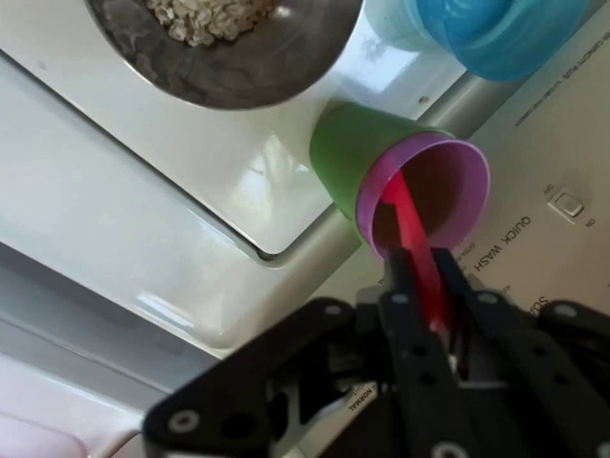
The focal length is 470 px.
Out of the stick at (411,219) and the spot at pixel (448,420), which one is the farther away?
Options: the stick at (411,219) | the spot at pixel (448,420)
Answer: the stick at (411,219)
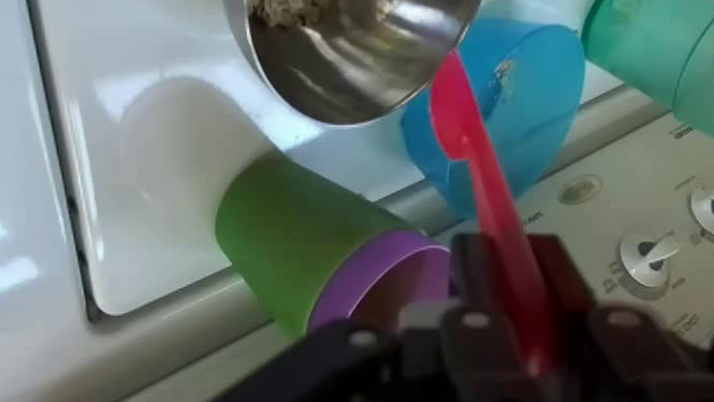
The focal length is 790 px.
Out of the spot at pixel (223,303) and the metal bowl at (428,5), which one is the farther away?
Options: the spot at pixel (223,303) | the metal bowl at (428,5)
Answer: the spot at pixel (223,303)
